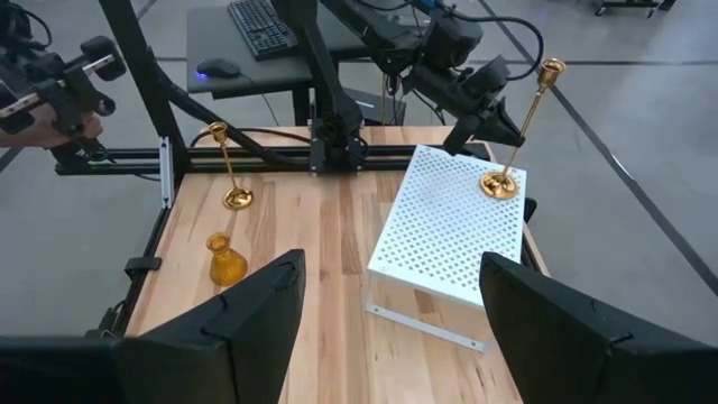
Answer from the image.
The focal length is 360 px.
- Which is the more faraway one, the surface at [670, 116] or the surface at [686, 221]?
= surface at [670, 116]
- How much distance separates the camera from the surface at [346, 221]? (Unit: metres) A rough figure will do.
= 0.8
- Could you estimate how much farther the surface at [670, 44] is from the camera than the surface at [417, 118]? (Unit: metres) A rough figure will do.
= 1.1
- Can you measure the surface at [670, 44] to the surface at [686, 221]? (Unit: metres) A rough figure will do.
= 2.6
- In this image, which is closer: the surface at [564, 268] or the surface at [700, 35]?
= surface at [564, 268]
